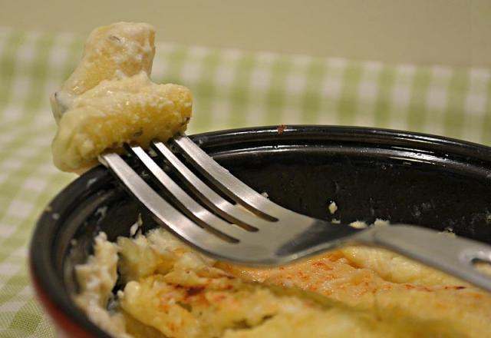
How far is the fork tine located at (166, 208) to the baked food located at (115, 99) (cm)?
3.3 centimeters.

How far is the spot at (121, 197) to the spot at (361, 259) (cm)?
6.9 centimeters.

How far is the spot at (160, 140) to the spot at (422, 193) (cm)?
7.9 centimeters.

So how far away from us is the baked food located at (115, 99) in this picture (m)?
0.267 meters.

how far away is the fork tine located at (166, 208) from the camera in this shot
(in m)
0.258 meters.

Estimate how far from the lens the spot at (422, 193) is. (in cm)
29.6 centimeters.

